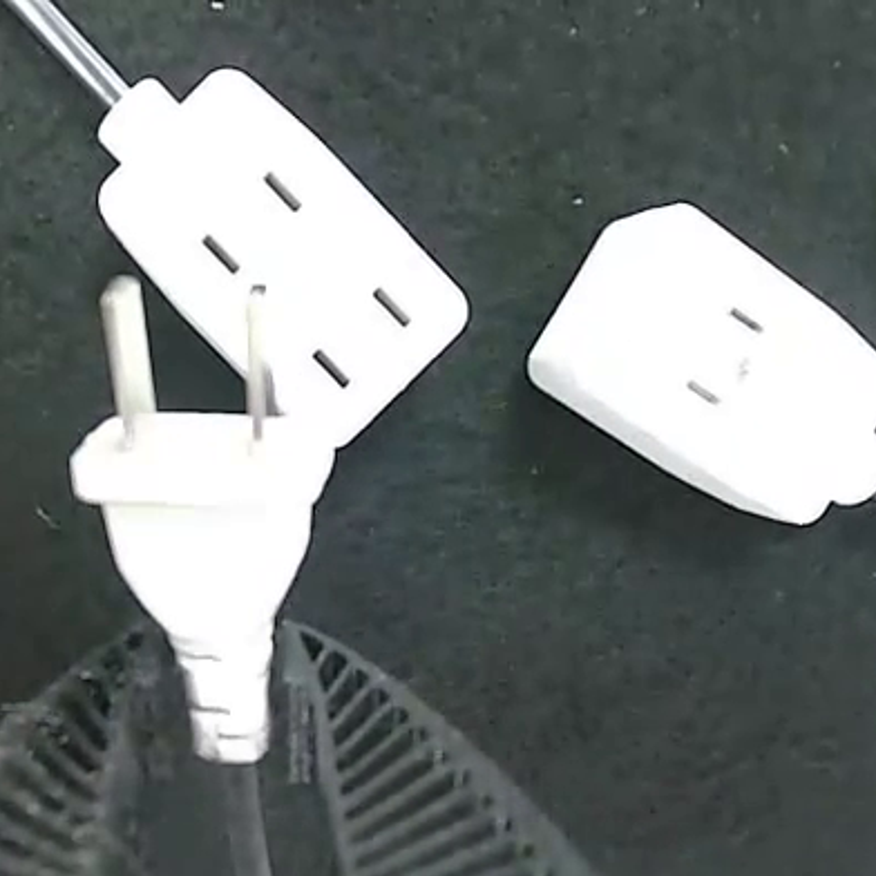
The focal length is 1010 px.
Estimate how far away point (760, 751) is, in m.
0.18
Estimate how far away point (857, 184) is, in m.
0.17
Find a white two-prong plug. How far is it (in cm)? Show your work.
Position in the image: (204, 497)
Endpoints: (74, 492), (309, 537)
Size in the image = sqrt((309 - 74)**2 + (537 - 492)**2) = 239 px
Actual size ~ 2.5 cm
Distance from the camera = focal length * actual size / size in the image = 1010 * 2.5 / 239 = 10.6 cm
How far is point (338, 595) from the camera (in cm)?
16.7
